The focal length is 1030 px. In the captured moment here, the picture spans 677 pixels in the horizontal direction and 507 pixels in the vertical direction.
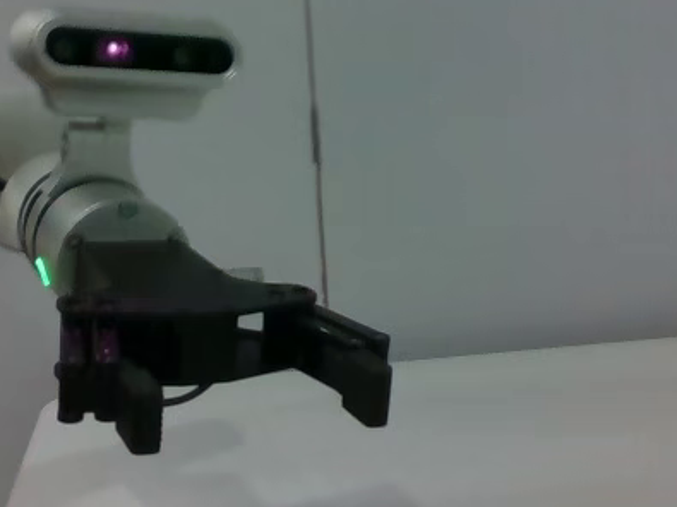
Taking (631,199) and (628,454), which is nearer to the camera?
(628,454)

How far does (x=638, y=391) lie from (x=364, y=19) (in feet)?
1.061

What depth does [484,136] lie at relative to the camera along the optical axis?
2.579 ft

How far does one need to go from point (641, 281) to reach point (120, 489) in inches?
17.28

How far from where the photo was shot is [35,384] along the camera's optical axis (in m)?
0.801

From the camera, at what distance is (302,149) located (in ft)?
2.537

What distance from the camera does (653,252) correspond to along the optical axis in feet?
2.709

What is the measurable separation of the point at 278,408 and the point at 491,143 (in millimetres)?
255

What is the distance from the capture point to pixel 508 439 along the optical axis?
26.13 inches

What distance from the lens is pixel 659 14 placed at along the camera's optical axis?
0.773m

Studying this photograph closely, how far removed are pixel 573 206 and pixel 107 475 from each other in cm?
40.3

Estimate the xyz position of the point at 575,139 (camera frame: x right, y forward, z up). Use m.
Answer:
(0.179, 0.794, 0.087)

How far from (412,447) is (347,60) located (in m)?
0.283

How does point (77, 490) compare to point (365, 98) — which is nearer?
point (77, 490)

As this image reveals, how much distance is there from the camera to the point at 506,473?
0.620m

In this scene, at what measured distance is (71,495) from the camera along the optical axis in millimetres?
616

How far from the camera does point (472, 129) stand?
2.570ft

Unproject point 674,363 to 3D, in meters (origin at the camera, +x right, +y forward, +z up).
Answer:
(0.244, 0.776, -0.080)

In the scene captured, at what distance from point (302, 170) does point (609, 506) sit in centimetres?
33.1

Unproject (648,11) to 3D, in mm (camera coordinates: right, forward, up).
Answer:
(228, 771, 179)

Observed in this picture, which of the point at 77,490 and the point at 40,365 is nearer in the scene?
the point at 77,490
